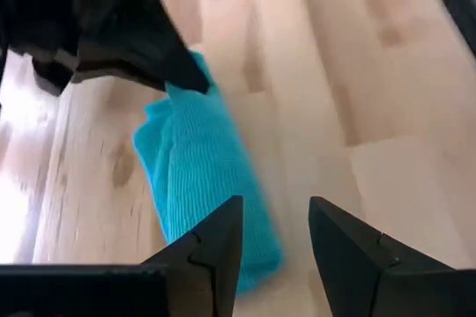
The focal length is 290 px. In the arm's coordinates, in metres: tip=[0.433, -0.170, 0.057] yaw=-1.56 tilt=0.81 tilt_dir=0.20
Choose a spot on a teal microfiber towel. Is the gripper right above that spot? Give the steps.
Teal microfiber towel: at (187, 140)
Going straight down, the gripper lands at: (295, 241)
Error right in the picture ≈ -0.054 m
Error up in the picture ≈ 0.050 m
Picture right, in the arm's axes = (cos(yaw), sin(yaw)) = (cos(-1.56), sin(-1.56)) = (0.011, -1.000)
Picture up, in the arm's axes = (-sin(yaw), cos(yaw)) = (1.000, 0.011)
Move = error right × picture right + error up × picture up = -0.054 × (0.011, -1.000) + 0.050 × (1.000, 0.011) = (0.049, 0.055) m
Target = tip + move = (0.433, -0.170) + (0.049, 0.055) = (0.482, -0.115) m
Distance to move = √(0.049² + 0.055²) = 0.074 m
Lined up (within 0.02 m)? 0.074 ≥ 0.02, so no
